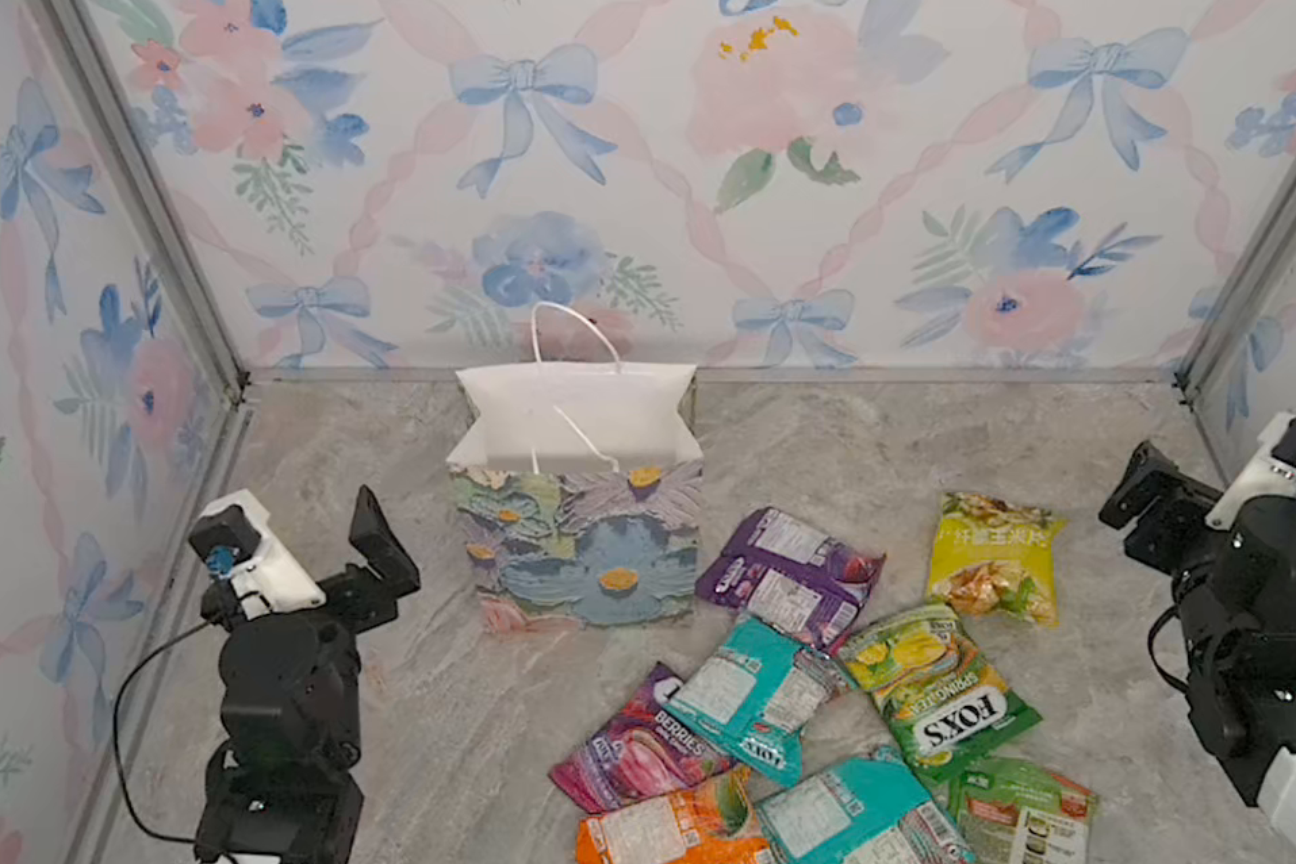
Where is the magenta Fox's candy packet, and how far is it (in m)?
(644, 749), 0.896 m
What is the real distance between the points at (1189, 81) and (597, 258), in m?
0.623
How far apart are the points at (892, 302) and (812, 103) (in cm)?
27.9
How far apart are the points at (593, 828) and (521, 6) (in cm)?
73.7
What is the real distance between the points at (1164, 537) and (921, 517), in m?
0.379
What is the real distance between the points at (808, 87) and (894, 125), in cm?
9.8
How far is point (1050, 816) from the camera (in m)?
0.884
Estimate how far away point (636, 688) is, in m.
0.957
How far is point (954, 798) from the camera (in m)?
0.898
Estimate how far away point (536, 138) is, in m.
1.029
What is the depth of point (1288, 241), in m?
1.075
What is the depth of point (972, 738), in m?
0.924
